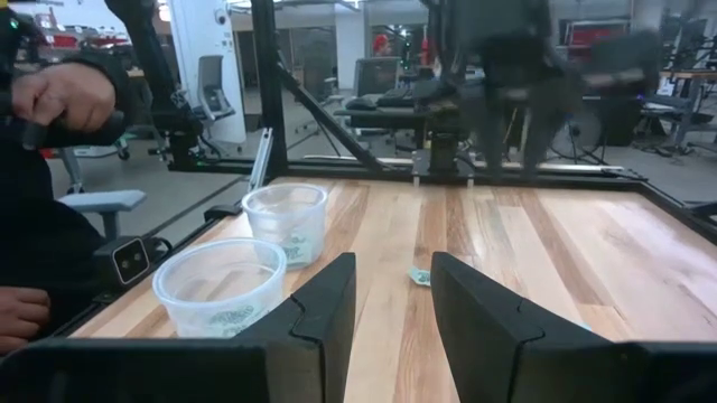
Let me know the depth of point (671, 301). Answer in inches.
About 15.0in
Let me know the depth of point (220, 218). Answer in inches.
About 24.1in
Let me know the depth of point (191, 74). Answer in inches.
About 142.8in
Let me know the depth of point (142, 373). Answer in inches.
About 1.4in
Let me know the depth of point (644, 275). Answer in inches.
About 16.8in
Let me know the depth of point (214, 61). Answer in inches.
About 141.4in
